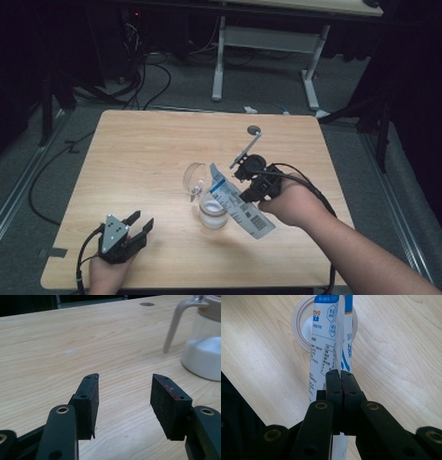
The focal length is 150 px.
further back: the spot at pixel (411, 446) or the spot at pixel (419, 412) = spot at pixel (419, 412)
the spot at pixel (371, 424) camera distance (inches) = 2.4
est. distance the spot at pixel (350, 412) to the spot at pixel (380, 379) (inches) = 8.2
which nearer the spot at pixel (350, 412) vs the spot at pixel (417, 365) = spot at pixel (350, 412)
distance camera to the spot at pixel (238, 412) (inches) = 12.0
